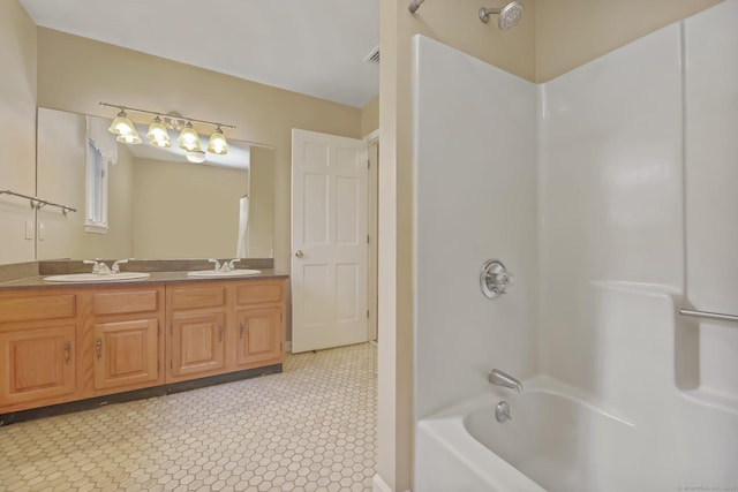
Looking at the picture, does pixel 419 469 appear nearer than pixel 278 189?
Yes

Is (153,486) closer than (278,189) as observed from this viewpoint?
Yes

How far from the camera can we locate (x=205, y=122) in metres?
2.56

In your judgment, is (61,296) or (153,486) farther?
(61,296)

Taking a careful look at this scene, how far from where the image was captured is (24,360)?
1.65 meters

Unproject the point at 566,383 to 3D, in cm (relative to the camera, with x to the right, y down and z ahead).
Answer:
(89, 62, 135)

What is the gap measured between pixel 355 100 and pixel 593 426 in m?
3.11

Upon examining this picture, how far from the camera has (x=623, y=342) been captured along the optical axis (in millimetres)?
1185

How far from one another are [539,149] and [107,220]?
294cm

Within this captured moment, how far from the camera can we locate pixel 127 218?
2.32 metres

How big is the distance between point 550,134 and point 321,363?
2331 mm

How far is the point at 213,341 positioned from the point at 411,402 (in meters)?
1.65

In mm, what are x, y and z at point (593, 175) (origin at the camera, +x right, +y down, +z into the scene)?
(971, -305, 1298)

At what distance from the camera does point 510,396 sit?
123 centimetres

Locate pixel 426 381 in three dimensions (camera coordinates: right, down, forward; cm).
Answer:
(21, 50, 109)

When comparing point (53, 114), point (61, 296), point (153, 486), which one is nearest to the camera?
point (153, 486)

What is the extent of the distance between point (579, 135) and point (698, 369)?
99 centimetres

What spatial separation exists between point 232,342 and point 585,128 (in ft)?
8.12

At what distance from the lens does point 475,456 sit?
0.83 metres

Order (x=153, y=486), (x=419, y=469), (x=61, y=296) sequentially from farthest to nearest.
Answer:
1. (x=61, y=296)
2. (x=153, y=486)
3. (x=419, y=469)

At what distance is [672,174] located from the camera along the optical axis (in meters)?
1.08

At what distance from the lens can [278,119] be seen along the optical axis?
2873mm

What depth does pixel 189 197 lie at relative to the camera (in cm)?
252
